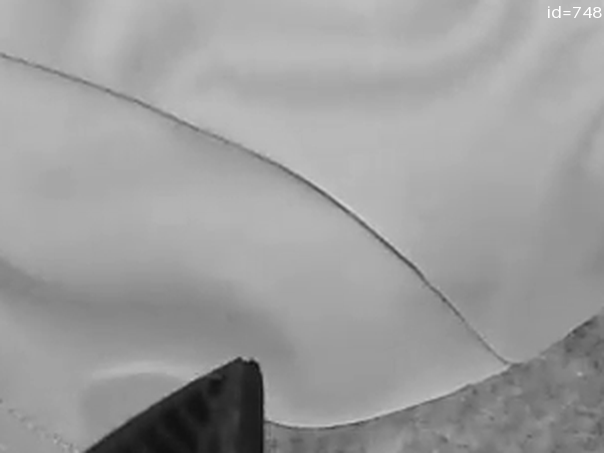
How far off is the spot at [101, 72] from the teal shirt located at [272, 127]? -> around 1.3 inches
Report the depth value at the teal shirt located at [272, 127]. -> around 6.8 inches
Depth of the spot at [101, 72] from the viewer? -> around 6.6 inches
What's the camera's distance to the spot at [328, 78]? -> around 6.7 inches
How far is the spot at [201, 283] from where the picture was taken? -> around 7.4 inches
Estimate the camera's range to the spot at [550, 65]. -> around 6.7 inches
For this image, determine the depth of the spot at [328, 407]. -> around 7.7 inches
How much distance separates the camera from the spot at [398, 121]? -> around 6.9 inches
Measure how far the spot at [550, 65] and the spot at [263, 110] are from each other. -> around 2.1 inches
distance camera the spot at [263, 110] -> around 6.8 inches
